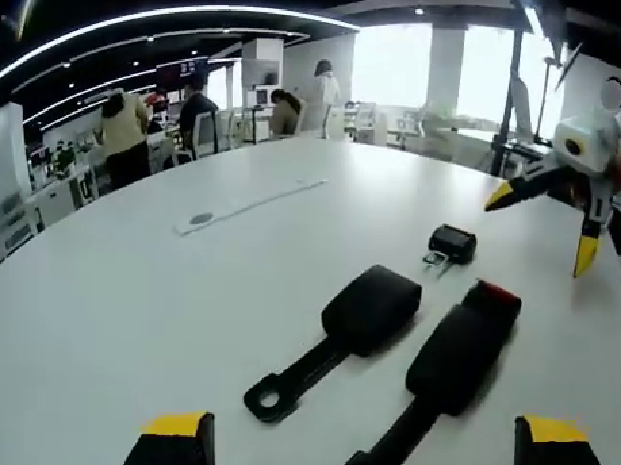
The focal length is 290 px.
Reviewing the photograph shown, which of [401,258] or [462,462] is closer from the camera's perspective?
[462,462]

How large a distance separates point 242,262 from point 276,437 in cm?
20.2

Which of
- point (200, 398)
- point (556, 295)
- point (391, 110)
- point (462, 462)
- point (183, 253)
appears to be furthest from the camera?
point (391, 110)

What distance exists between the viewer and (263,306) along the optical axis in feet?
0.806

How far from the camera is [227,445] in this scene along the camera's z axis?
0.433 feet

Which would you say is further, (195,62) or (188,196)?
(195,62)

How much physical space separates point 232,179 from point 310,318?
0.484 metres

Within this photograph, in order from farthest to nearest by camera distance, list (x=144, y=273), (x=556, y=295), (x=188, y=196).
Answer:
1. (x=188, y=196)
2. (x=144, y=273)
3. (x=556, y=295)

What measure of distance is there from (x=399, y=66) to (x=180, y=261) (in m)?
4.688

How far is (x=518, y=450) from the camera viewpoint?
56mm

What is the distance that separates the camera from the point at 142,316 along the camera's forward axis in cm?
23.8

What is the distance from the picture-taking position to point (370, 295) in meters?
0.207

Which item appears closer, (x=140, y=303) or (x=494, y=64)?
(x=140, y=303)

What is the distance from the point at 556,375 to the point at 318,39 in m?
6.126

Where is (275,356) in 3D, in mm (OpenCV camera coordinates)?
(-28, 89, 195)

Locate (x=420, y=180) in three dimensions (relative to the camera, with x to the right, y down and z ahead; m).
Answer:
(0.229, -0.117, 0.574)

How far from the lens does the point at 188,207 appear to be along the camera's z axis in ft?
1.618

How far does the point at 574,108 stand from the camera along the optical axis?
7.252ft

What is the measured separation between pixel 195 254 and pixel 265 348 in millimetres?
183

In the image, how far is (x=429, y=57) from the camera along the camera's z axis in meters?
3.430

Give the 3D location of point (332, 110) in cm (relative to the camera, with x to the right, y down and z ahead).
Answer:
(19.6, -140.4, 305.3)

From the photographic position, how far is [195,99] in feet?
7.593

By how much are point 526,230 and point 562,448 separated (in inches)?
16.89
